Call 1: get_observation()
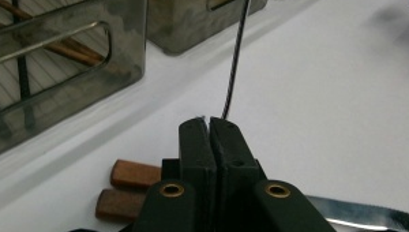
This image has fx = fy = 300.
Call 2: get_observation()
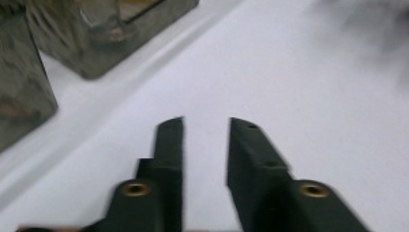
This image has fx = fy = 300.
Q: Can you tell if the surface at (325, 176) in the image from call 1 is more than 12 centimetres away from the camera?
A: yes
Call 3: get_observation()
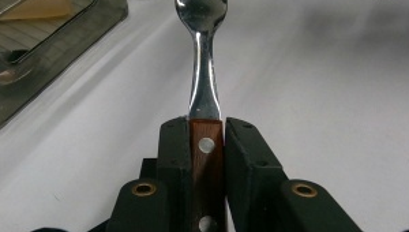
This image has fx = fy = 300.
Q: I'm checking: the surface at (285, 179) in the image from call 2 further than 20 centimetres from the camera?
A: no
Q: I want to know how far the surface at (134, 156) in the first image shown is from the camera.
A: Its depth is about 18.4 centimetres.
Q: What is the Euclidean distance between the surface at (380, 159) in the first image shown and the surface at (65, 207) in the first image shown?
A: It's about 21.3 centimetres.
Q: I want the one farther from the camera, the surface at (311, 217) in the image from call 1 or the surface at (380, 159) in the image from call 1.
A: It would be the surface at (380, 159) in the image from call 1.
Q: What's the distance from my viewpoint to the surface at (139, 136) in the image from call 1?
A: Close to 19.4 centimetres.
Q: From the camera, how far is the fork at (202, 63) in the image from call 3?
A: Its depth is about 11.2 centimetres.
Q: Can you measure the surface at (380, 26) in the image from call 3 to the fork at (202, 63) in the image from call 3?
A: I'd say 21.6 centimetres.
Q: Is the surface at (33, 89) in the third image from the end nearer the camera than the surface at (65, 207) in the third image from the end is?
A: no
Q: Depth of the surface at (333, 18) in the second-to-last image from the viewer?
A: Around 31.8 centimetres.
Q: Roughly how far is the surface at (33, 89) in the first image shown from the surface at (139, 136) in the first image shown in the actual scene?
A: That's roughly 8.3 centimetres.
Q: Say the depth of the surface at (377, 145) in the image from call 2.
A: Close to 21.8 centimetres.
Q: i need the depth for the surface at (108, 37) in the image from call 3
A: 23.4 centimetres, roughly.
